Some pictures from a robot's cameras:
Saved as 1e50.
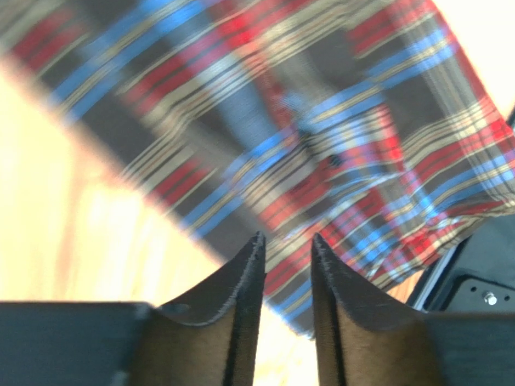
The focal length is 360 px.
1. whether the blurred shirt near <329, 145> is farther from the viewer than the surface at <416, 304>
No.
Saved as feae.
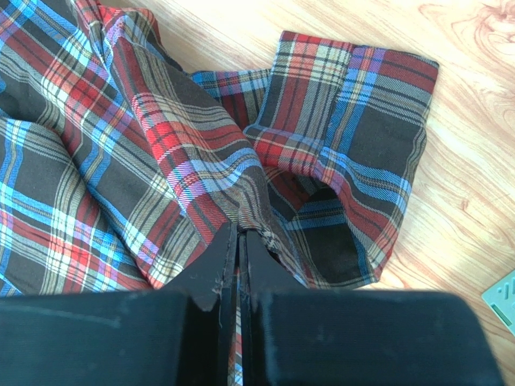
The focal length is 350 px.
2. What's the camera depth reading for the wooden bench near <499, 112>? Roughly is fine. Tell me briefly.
Looks like 25 centimeters.
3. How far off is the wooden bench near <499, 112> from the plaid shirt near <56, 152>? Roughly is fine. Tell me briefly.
Roughly 35 centimeters in a straight line.
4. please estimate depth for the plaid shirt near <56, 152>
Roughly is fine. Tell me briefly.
The depth is 29 centimeters.
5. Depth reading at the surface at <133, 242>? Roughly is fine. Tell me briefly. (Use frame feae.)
About 30 centimeters.
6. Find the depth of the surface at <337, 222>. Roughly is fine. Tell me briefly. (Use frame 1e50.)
It's roughly 30 centimeters from the lens.
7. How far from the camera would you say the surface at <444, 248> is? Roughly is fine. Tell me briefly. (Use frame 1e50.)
Around 31 centimeters.
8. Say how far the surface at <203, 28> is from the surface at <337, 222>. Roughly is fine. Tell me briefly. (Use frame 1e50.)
Roughly 18 centimeters.
